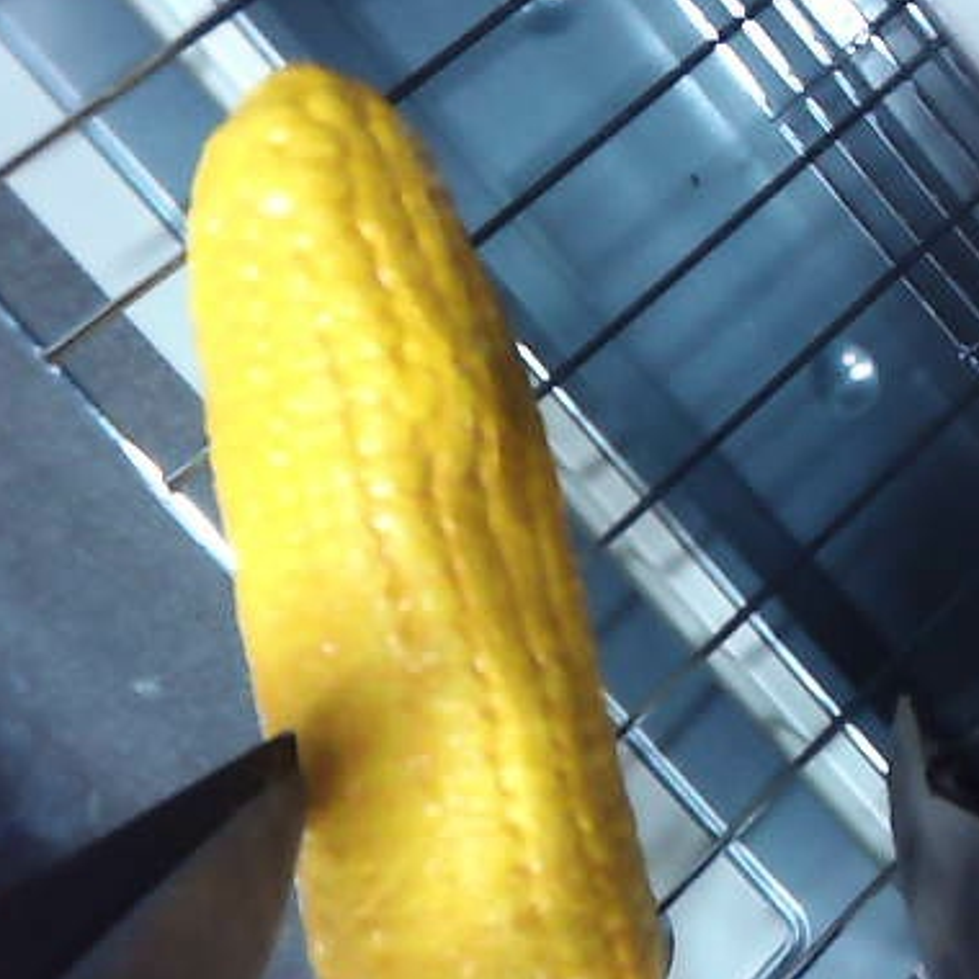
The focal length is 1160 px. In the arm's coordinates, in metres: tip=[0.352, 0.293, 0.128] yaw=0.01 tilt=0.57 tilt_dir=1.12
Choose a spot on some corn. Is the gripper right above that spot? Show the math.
Corn: at (418, 707)
Spot straight below the gripper: (451, 735)
Gap right in the image ~ -0.024 m
Gap up in the image ~ 0.007 m
Image right, in the arm's axes = (cos(yaw), sin(yaw)) = (cos(0.01), sin(0.01)) = (1.000, 0.010)
Image up, in the arm's axes = (-sin(yaw), cos(yaw)) = (-0.010, 1.000)
Move = gap right * image right + gap up * image up = -0.024 * (1.000, 0.010) + 0.007 * (-0.010, 1.000) = (-0.024, 0.007) m
Target = tip + move = (0.352, 0.293) + (-0.024, 0.007) = (0.328, 0.300) m
Distance to move = sqrt((-0.024)**2 + 0.007**2) = 0.025 m
Lined up (within 0.02 m)? 0.025 >= 0.02, so no
